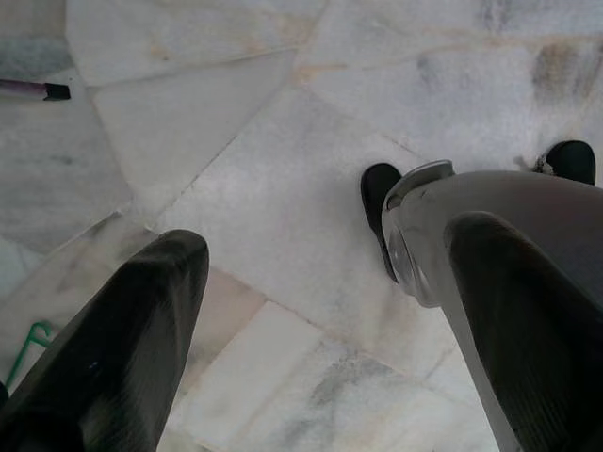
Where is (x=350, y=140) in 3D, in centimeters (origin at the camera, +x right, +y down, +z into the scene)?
(6.8, -13.3, 58.6)

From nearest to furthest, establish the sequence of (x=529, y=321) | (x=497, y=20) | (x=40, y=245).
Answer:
(x=529, y=321) < (x=497, y=20) < (x=40, y=245)

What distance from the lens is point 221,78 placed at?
1.900ft

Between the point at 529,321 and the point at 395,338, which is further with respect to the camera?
the point at 395,338

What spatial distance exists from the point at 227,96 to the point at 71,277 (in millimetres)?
403

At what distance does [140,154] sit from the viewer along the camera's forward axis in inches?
23.74

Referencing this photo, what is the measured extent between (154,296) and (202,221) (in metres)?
0.57

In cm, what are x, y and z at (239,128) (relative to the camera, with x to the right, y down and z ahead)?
(-10.3, -15.3, 59.0)

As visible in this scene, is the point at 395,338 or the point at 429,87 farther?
the point at 395,338

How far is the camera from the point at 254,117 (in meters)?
0.59

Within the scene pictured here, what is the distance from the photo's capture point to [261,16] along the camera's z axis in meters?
0.56

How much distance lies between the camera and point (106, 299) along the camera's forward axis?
65 millimetres

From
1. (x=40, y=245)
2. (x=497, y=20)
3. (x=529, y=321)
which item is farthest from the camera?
(x=40, y=245)

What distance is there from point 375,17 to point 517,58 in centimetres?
21.7

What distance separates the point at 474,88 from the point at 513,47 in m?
0.08

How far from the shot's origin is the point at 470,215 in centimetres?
10.0

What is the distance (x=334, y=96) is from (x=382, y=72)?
3.11 inches

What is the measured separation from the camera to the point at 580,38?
550 millimetres

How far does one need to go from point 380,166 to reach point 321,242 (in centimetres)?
14.9

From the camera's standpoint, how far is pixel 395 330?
627 millimetres

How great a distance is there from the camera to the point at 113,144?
60.3 cm

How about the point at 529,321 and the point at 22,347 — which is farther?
the point at 22,347

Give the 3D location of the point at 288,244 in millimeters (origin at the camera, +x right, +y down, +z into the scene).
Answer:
(-28, 27, 614)
